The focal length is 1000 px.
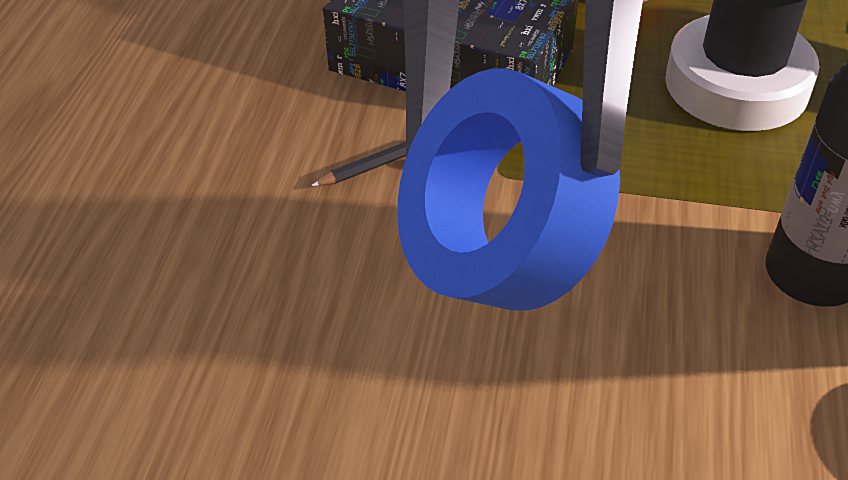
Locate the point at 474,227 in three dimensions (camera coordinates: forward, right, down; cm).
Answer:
(24.2, 1.2, -0.3)

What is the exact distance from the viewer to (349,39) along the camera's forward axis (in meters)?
0.74

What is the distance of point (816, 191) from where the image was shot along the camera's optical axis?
0.56 meters

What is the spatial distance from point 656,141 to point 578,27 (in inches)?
5.67

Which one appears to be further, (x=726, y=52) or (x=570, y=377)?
(x=726, y=52)

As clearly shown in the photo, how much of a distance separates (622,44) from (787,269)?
44.0cm

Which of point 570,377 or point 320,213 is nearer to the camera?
point 570,377

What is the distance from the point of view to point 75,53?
2.598ft

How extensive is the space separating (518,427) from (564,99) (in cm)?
36.6

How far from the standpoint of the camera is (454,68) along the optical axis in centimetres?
71.7

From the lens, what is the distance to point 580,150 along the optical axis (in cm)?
20.8

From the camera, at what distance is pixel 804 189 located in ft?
1.86

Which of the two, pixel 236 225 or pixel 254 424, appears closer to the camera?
pixel 254 424

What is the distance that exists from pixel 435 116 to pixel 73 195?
0.51m

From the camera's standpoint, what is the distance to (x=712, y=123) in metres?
0.72

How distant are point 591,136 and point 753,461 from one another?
38.9 cm

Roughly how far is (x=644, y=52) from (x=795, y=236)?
24.7 centimetres

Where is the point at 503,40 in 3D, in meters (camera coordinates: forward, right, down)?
(0.700, 0.056, -0.140)

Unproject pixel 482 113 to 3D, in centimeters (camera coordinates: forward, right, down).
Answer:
(22.5, 1.3, -2.8)

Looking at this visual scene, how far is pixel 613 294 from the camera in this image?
619 millimetres

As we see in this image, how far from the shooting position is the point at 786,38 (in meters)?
0.69
